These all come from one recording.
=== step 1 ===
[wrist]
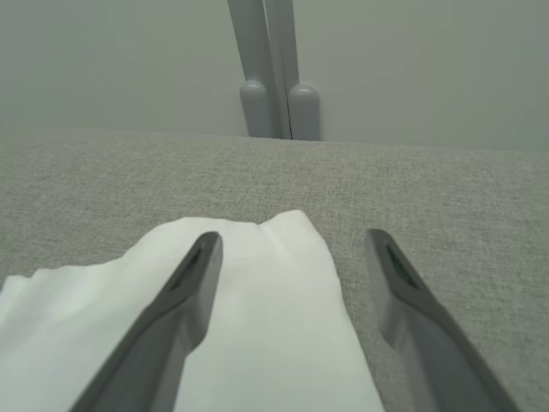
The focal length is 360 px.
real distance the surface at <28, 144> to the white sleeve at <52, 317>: 15.7 cm
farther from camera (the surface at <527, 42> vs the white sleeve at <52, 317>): the surface at <527, 42>
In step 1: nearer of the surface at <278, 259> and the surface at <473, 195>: the surface at <278, 259>
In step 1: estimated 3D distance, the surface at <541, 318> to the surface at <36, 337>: 18.9 cm
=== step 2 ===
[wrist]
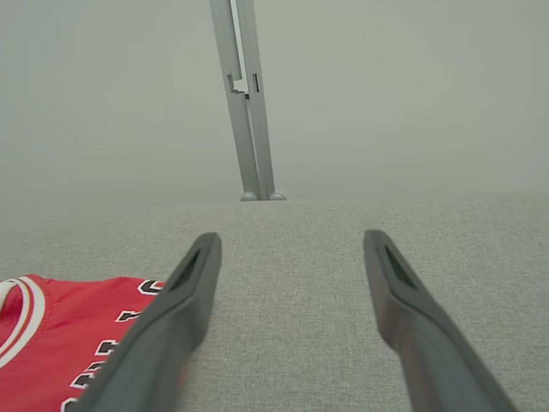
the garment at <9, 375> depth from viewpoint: 24.9 cm
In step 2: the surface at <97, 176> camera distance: 89.1 cm
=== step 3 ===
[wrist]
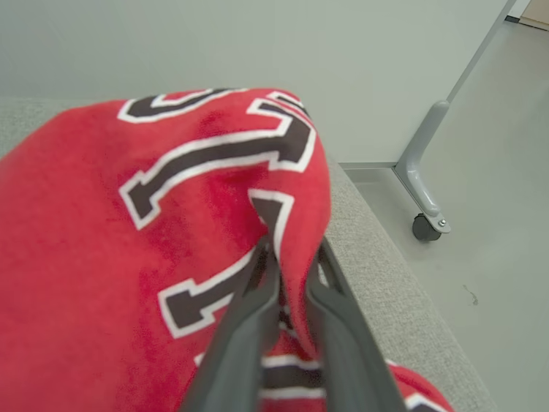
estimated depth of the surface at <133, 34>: 46.0 cm
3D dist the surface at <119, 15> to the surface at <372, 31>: 35.9 cm
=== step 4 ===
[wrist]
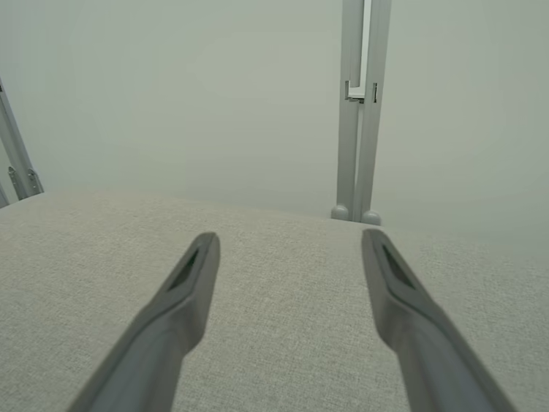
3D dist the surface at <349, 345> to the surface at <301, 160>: 54.4 cm
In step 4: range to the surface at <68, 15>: 84.6 cm
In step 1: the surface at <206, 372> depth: 12.5 cm
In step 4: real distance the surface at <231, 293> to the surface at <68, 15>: 85.1 cm
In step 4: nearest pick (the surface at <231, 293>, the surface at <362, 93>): the surface at <231, 293>
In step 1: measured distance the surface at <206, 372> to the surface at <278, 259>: 5.2 cm
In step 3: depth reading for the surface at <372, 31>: 55.6 cm
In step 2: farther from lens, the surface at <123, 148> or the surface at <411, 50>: the surface at <123, 148>
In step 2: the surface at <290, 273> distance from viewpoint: 35.9 cm
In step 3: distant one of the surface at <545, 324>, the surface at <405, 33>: the surface at <545, 324>
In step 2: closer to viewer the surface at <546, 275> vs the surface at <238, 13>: the surface at <546, 275>
